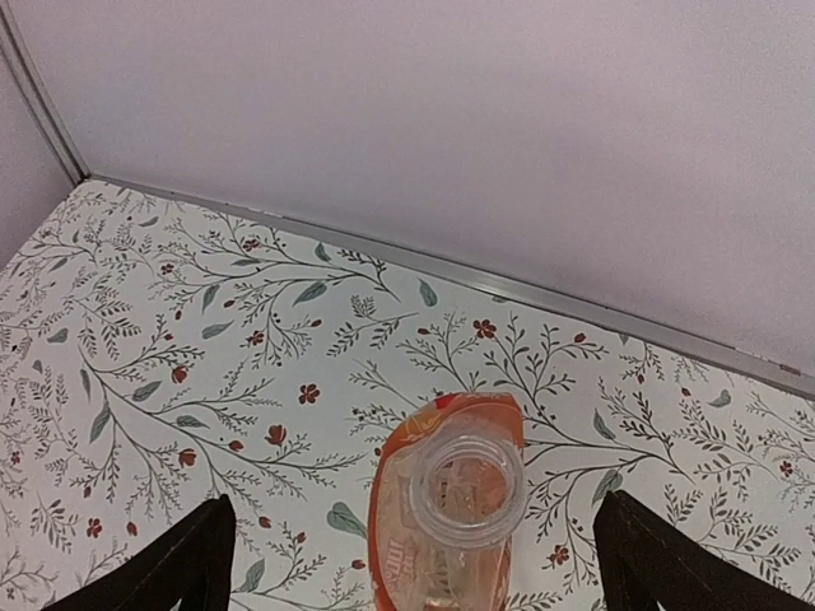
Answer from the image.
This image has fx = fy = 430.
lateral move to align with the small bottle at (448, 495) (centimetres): right 0.9
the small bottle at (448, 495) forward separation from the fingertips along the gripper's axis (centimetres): 0.9
